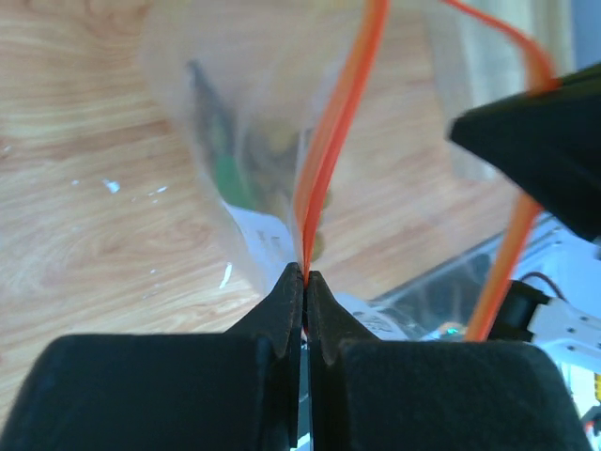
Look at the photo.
How much distance separates the camera from pixel x=557, y=180?
Options: 4 cm | 15 cm | 8 cm
-> 15 cm
How much distance separates the camera from pixel x=416, y=313?
Options: 145 cm | 88 cm | 32 cm | 53 cm
-> 53 cm
How much distance separates the camera from pixel x=38, y=68?
Options: 15 cm | 29 cm | 56 cm
-> 29 cm
How much distance separates the camera from pixel x=383, y=198?
Options: 48 cm | 31 cm | 73 cm
-> 48 cm
How much distance separates the camera from pixel x=240, y=141?
Options: 37 cm | 26 cm
-> 37 cm
